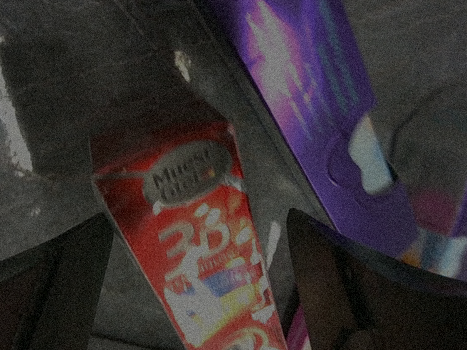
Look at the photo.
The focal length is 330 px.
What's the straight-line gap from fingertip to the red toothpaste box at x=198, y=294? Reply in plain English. The straight-line distance between the gripper tips and the red toothpaste box at x=198, y=294 is 0.041m.
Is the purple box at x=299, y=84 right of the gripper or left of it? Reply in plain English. To grasp the purple box at x=299, y=84, the jaws have to slide right.
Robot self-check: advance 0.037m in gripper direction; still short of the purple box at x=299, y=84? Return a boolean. False
